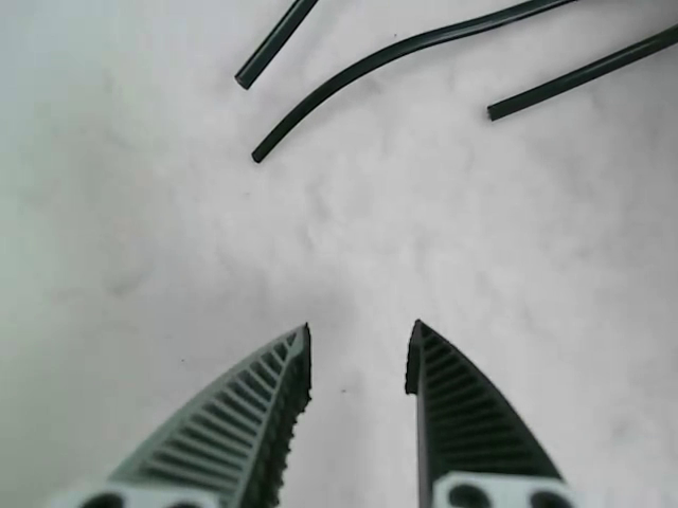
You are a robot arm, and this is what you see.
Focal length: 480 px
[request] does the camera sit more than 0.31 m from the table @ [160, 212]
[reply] no
